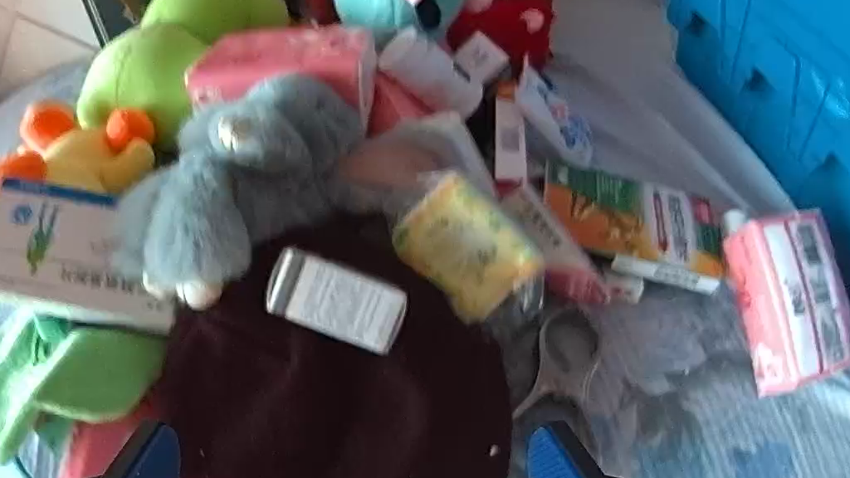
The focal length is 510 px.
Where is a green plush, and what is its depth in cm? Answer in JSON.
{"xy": [174, 51], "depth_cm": 33.6}
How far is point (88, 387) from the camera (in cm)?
21.7
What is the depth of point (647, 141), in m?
0.412
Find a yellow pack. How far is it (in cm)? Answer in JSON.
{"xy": [466, 246], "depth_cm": 27.2}
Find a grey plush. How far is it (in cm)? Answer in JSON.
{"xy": [239, 165], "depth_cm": 23.4}
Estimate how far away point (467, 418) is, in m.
0.250
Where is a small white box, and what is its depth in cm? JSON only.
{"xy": [336, 299], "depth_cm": 23.8}
